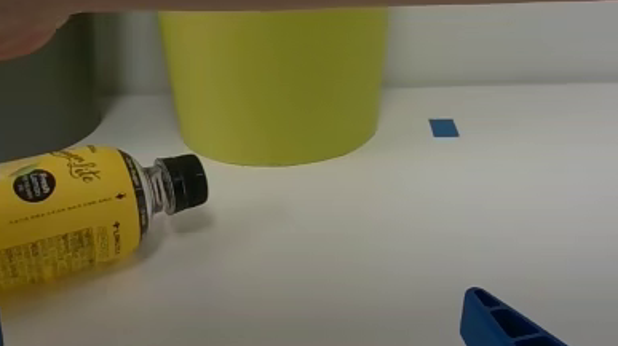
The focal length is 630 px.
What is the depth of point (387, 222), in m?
0.368
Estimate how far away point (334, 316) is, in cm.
29.1
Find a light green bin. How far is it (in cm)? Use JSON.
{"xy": [291, 86], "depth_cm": 42.7}
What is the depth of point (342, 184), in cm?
41.6
